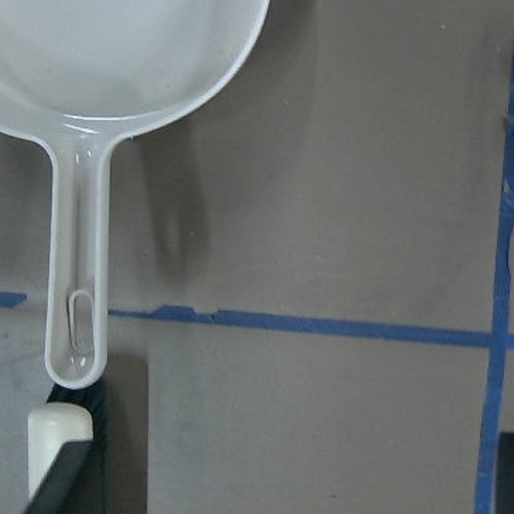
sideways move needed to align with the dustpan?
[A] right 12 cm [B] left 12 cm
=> [B]
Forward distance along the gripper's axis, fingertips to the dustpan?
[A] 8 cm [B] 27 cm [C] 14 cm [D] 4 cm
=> [B]
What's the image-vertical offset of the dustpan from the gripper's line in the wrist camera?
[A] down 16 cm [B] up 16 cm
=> [B]
